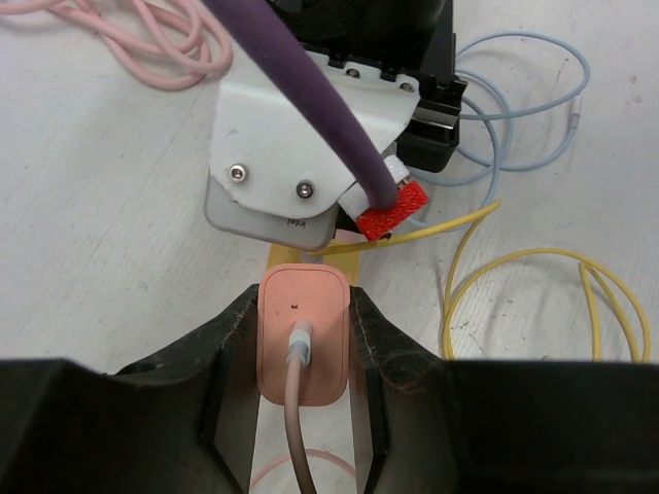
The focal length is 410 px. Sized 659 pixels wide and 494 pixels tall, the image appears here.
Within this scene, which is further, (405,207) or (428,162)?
(428,162)

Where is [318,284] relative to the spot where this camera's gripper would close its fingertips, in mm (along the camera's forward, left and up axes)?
(-24, -4, 6)

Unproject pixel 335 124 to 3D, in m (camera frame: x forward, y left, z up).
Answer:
(0.073, -0.002, 0.023)

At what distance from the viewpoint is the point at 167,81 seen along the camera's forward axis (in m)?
0.28

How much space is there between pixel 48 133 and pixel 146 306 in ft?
0.47

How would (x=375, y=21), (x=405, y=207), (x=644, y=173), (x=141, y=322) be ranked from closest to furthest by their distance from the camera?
(x=405, y=207) → (x=375, y=21) → (x=141, y=322) → (x=644, y=173)

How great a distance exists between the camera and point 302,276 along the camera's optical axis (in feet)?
0.41

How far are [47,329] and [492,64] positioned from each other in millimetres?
352

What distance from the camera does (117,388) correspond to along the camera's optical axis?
43 millimetres

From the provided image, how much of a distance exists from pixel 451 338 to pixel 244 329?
18.0 cm

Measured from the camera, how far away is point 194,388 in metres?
0.07

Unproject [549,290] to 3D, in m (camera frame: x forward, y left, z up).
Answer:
(0.256, -0.145, -0.025)

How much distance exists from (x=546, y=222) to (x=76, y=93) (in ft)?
1.11

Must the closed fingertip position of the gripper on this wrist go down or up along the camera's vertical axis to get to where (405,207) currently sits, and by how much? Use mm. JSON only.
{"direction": "up", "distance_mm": 28}

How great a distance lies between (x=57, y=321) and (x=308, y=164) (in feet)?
0.74

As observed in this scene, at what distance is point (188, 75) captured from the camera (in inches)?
11.24

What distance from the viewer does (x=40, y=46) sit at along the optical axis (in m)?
0.29

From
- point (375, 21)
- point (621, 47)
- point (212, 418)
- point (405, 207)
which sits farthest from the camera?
point (621, 47)

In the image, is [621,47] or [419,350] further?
[621,47]

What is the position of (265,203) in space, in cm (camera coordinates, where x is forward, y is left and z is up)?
(12.0, 1.7, 1.4)

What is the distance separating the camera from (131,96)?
287 millimetres

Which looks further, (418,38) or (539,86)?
(539,86)

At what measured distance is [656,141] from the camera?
27.8 cm

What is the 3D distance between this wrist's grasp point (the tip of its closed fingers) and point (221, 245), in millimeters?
130

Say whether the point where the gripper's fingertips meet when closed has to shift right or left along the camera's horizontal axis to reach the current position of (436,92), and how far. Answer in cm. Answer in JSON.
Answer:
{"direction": "right", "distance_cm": 4.8}

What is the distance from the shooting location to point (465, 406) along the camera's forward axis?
35 millimetres

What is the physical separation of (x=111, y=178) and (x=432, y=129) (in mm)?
220
